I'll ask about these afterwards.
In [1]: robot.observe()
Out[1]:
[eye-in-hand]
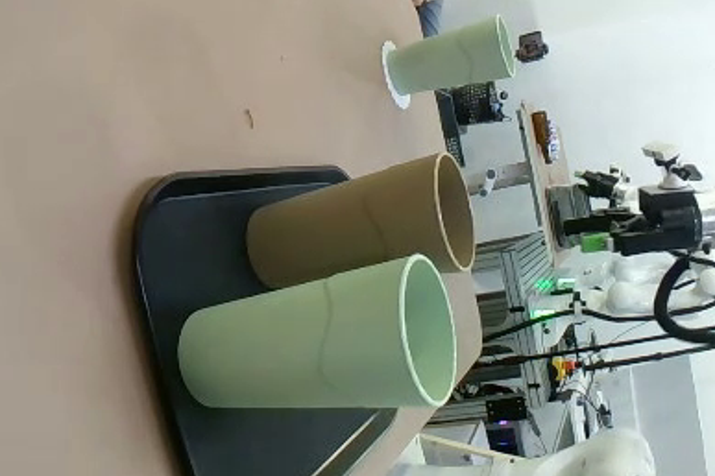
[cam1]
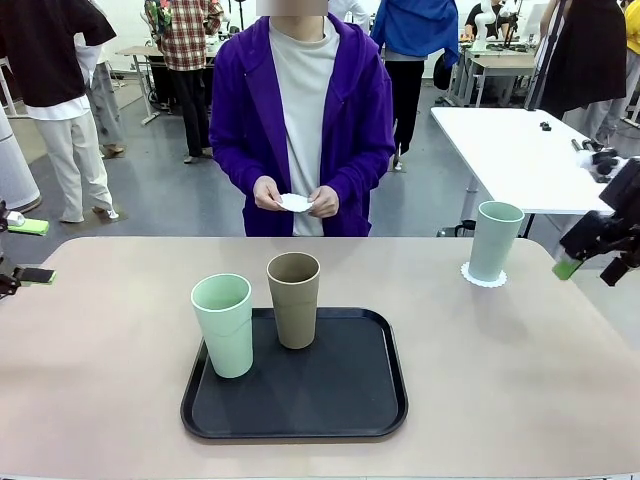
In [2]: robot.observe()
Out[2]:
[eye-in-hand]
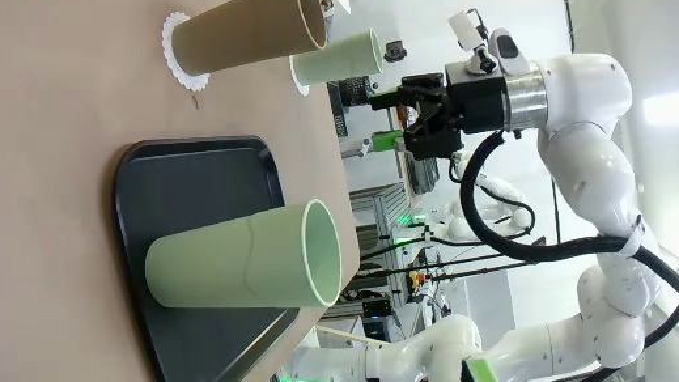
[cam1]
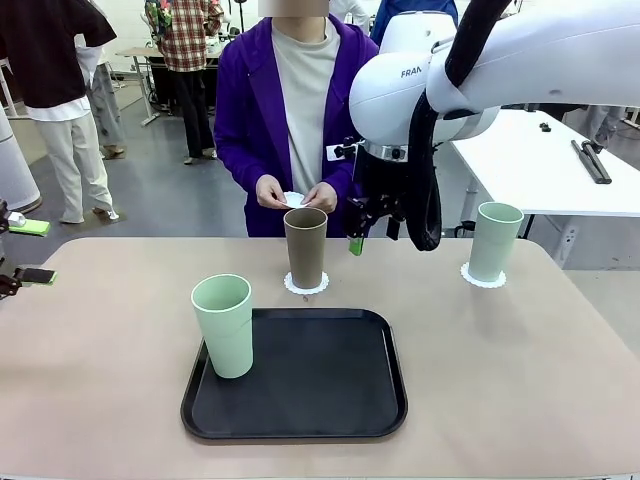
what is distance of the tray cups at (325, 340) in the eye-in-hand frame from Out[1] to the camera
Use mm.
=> about 347 mm
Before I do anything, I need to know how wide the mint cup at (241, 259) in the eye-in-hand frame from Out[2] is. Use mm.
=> about 73 mm
